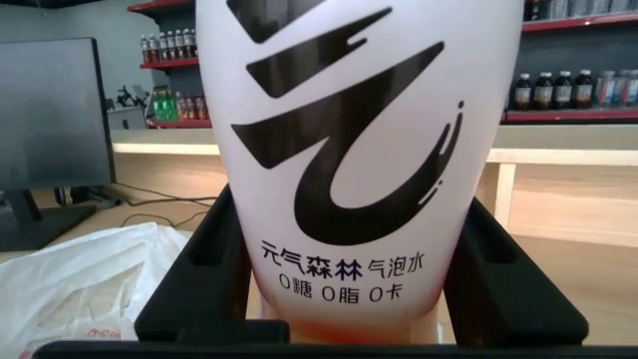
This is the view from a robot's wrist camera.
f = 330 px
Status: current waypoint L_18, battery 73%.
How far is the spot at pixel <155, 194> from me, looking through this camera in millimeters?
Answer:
Approx. 793mm
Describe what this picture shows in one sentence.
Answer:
A black gripper is around a white drink bottle with large black lettering, in front of a wooden desk with a monitor, a white plastic bag and shelves of drinks behind it.
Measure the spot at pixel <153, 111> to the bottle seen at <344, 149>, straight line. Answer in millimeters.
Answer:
Approx. 2459mm
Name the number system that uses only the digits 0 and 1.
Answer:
Binary
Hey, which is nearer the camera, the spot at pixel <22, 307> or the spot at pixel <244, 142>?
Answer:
The spot at pixel <244, 142>
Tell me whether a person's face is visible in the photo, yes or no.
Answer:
No, none is visible.
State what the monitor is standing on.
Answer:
The monitor is standing on the wooden desk.
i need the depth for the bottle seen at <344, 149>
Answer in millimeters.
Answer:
Approx. 60mm
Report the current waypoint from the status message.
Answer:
The current waypoint is L_18.
